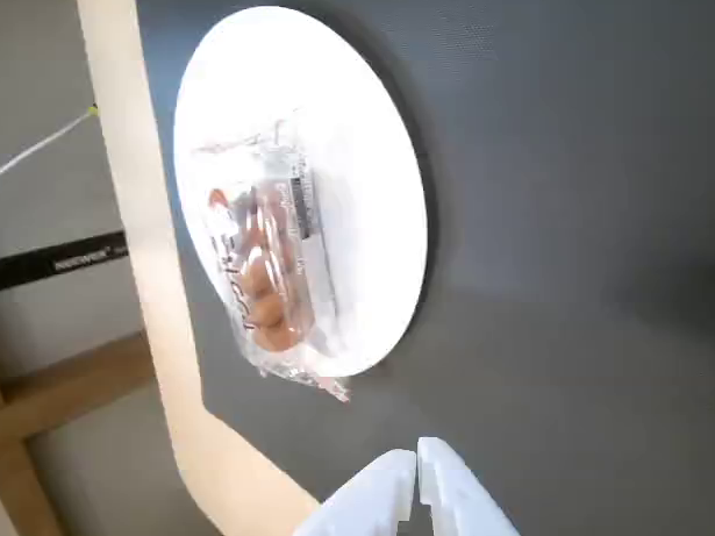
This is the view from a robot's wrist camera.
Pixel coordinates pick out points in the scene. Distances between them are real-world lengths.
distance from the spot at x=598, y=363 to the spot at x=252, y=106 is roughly two hundred nine millimetres
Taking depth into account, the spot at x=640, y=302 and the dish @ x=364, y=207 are one hundred seventeen millimetres apart.
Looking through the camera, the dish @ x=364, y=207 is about two hundred four millimetres away.
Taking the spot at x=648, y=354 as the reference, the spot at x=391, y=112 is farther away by twenty-five millimetres.
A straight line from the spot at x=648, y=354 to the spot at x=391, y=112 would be one hundred thirty-seven millimetres long.
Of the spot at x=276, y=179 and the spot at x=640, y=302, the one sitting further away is the spot at x=276, y=179.
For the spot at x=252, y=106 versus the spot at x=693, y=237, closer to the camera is the spot at x=693, y=237.
